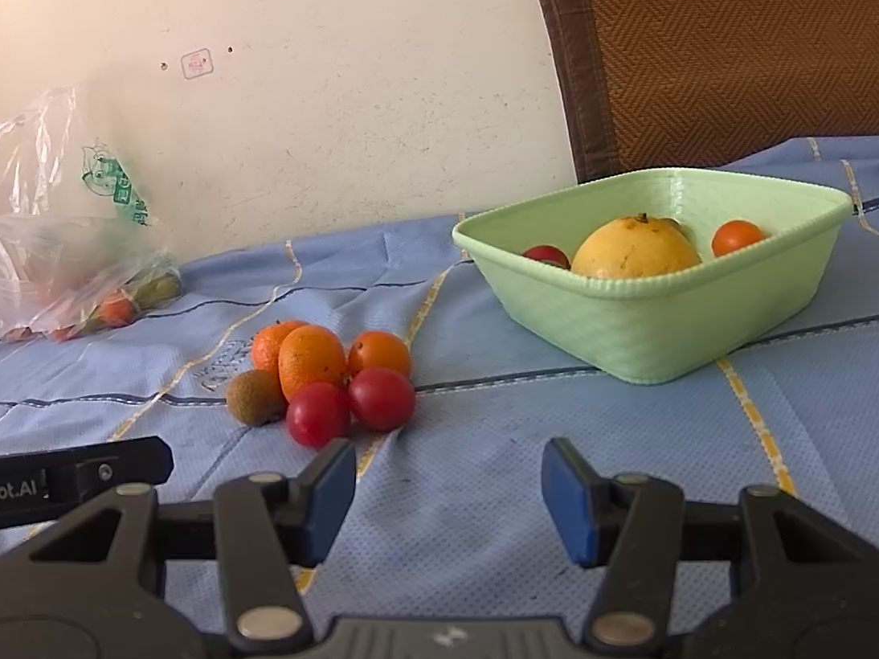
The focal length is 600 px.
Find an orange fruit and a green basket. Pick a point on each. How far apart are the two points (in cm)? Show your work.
Orange fruit: pixel (309, 354), depth: about 26.8 cm
Green basket: pixel (653, 329), depth: about 22.0 cm
Difference across the image: about 14.2 cm
Depth difference = 26.8 - 22.0 = 4.8 cm
Straight-line distance = sqrt(difference across the image^2 + depth difference^2) = sqrt(14.2^2 + 4.8^2) = 15.0 cm
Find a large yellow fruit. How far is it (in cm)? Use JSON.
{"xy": [635, 245], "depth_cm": 24.1}
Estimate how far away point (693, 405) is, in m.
0.221
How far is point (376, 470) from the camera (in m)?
0.227
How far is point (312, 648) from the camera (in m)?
0.053
